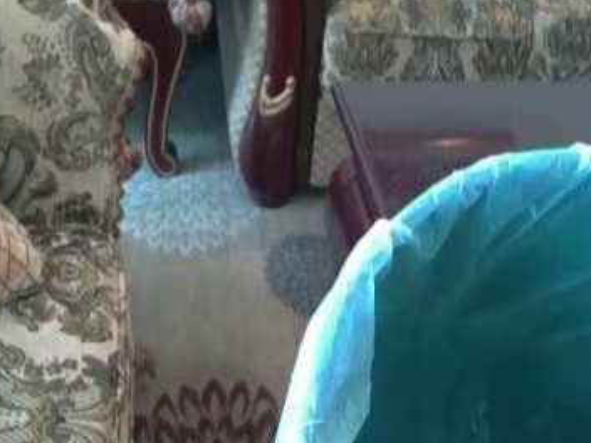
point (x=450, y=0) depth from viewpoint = 1.361 m
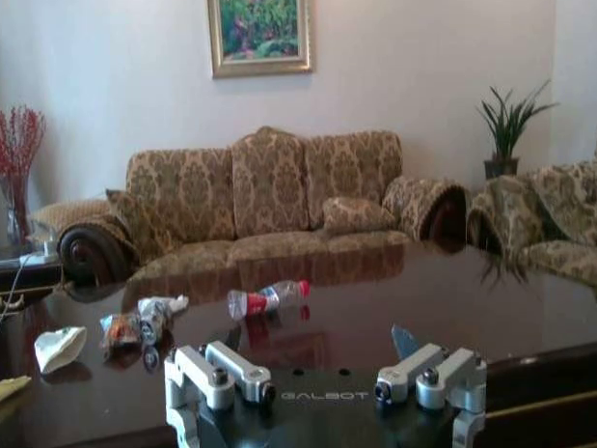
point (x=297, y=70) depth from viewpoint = 2.464 m
